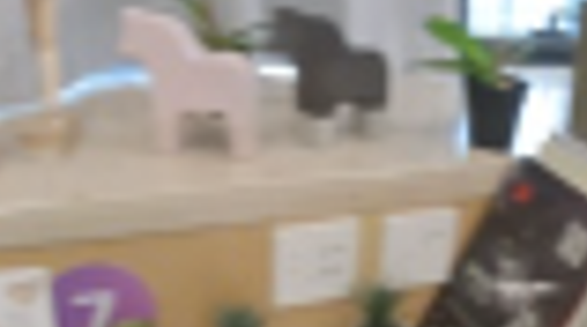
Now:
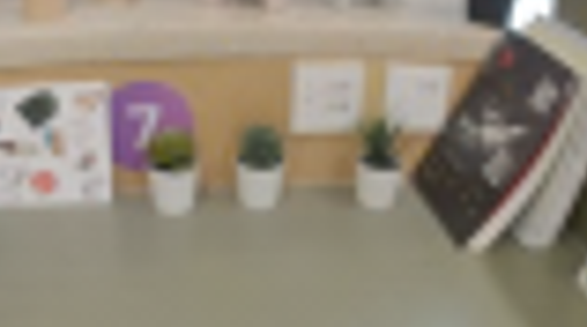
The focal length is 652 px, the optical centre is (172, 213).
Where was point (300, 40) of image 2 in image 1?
[280, 200]
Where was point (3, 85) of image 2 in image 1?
out of view
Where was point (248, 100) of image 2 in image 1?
[221, 276]
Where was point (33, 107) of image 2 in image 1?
out of view
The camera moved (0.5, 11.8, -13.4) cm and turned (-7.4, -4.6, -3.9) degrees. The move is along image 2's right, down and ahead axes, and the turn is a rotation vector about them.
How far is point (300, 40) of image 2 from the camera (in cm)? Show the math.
Same point in image 1: (280, 200)
Lens distortion: too large to triangulate
Estimated depth ~ 73.5 cm
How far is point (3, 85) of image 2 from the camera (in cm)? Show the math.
Same point in image 1: out of view, so can't triangulate
Estimated depth ~ 74.0 cm
